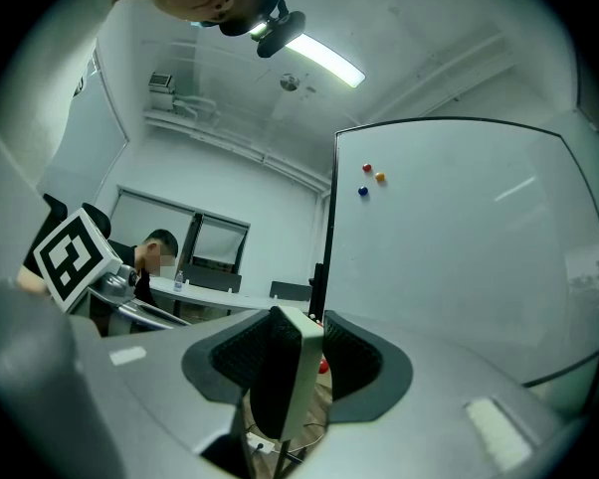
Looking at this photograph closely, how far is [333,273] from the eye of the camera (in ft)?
1.334

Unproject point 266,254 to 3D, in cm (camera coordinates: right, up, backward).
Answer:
(-50.8, -23.5, -224.2)

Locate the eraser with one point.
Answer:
[282,384]

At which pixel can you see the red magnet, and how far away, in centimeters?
(323, 367), 23.6 centimeters

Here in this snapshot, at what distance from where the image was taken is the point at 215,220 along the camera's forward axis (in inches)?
82.45

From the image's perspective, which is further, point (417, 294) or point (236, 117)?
point (236, 117)

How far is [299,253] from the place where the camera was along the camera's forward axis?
248.9cm

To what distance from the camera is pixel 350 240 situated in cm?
40.9

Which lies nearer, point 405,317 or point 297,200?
point 405,317

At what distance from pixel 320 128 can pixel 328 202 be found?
52.74 inches

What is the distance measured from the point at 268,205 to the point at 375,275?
220.4 centimetres

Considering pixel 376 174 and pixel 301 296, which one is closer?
pixel 376 174

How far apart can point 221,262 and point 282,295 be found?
41.88 inches

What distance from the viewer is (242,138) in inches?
74.73

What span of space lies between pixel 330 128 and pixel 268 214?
1.773 m

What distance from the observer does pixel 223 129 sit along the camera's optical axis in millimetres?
1775

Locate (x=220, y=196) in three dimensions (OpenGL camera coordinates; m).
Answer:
(-1.166, 0.639, -2.012)

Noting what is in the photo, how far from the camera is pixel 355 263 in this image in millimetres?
383

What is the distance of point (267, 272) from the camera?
2212 mm
